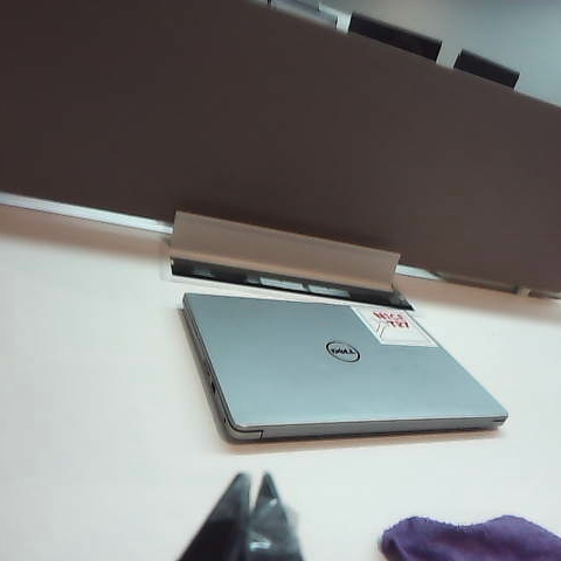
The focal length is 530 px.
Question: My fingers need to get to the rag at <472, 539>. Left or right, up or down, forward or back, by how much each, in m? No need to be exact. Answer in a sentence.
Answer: The fingertips will meet the rag at <472, 539> after a gripper-frame move of 0.13 m to the right, 0.29 m down and 0.19 m forward.

